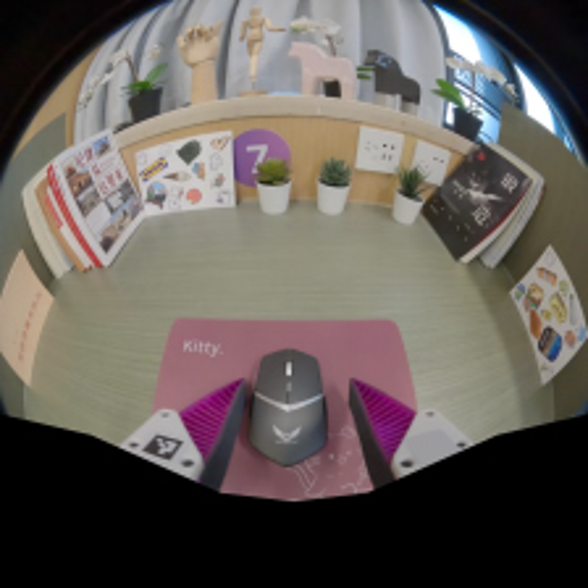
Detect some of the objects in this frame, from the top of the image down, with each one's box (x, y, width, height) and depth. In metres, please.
white power outlet: [357, 126, 47, 47], 0.344 m
sticker sheet: [136, 131, 100, 84], 0.359 m
white power outlet: [412, 142, 40, 44], 0.344 m
small potted succulent: [318, 158, 34, 57], 0.351 m
small potted succulent: [257, 158, 34, 57], 0.349 m
small potted succulent: [394, 168, 31, 58], 0.360 m
pink mouse pad: [155, 318, 262, 183], 0.219 m
black computer mouse: [249, 349, 79, 118], 0.152 m

